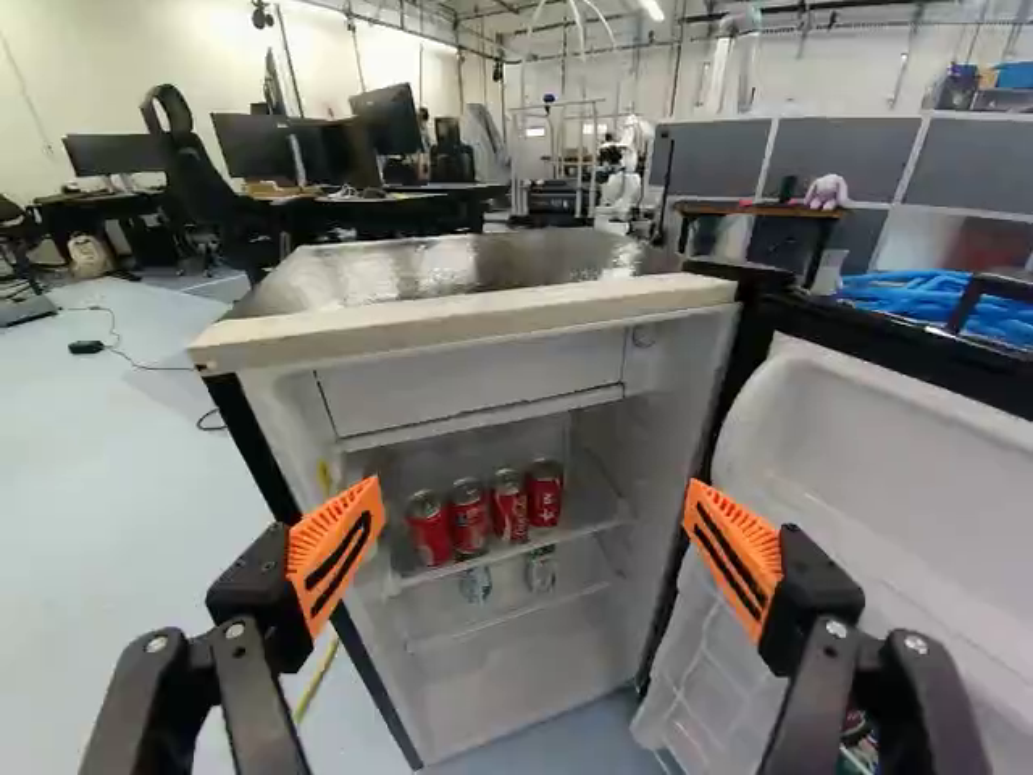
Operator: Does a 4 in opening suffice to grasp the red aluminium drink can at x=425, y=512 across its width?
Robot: yep
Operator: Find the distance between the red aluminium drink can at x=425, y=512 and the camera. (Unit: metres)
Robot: 0.522 m
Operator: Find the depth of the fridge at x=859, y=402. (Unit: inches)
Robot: 11.8 in
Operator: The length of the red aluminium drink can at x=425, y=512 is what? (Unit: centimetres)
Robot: 11.0 cm
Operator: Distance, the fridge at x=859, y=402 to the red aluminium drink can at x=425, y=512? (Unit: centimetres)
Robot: 48.3 cm
